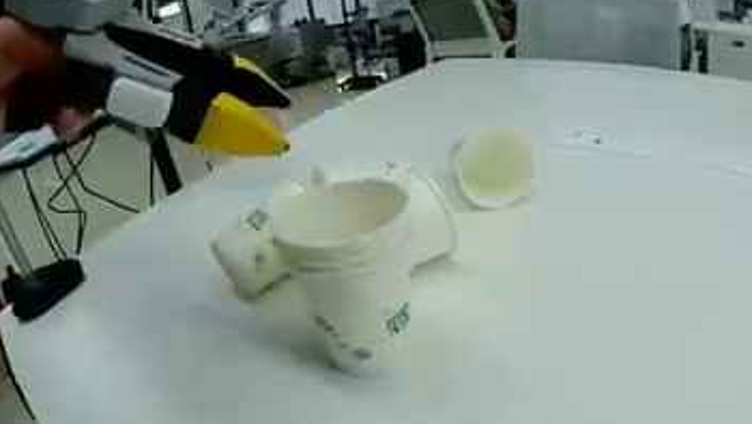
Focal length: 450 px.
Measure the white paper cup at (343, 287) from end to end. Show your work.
Physical size ≈ 11.1 cm
Opposite edges: (343, 181), (343, 369)
Size in pixels = 369 - 181 = 188 px
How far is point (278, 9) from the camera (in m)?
5.017
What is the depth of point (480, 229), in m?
0.389
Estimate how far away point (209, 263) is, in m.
0.417
